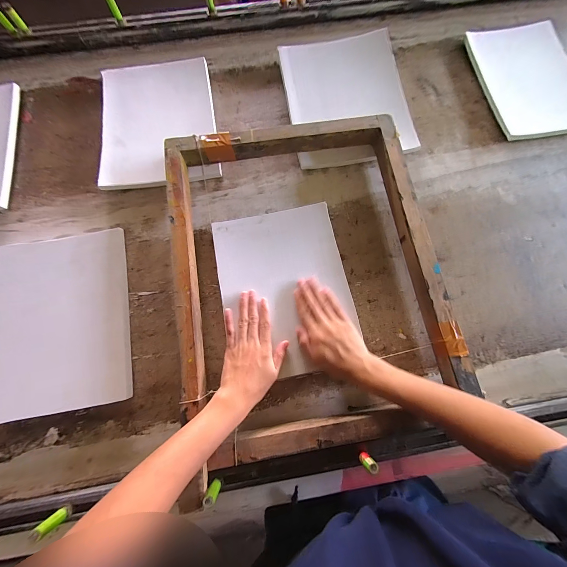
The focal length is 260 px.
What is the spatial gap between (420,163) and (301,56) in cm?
32.5

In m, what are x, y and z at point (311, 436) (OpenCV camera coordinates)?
(0.037, 0.198, 0.342)

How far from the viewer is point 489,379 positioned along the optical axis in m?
0.408

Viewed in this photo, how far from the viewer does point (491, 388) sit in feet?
1.320

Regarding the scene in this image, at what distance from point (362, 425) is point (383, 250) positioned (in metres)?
0.278

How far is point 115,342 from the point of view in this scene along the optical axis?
401 millimetres

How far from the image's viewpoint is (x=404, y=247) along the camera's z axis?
44.0 centimetres

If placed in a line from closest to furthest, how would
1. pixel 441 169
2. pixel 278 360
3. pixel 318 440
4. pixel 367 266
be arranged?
pixel 318 440, pixel 278 360, pixel 367 266, pixel 441 169

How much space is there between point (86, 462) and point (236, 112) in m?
0.647

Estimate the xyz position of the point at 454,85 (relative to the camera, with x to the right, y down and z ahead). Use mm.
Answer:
(352, -407, 542)

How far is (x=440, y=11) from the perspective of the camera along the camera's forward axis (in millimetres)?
590

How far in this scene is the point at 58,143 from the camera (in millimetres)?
510

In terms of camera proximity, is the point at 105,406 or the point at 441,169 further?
the point at 441,169

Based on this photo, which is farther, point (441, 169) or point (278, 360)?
point (441, 169)

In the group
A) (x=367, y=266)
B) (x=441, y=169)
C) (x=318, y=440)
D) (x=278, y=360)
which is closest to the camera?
(x=318, y=440)

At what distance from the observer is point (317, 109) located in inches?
20.53

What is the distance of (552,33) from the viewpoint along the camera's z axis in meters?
0.563

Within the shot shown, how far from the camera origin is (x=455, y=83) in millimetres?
544

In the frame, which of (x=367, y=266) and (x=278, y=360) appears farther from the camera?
(x=367, y=266)

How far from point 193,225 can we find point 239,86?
327 mm

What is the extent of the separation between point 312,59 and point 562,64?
51.9 cm

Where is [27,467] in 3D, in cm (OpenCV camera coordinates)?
(-35.7, 25.7, 36.8)

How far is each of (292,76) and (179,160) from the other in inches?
11.64
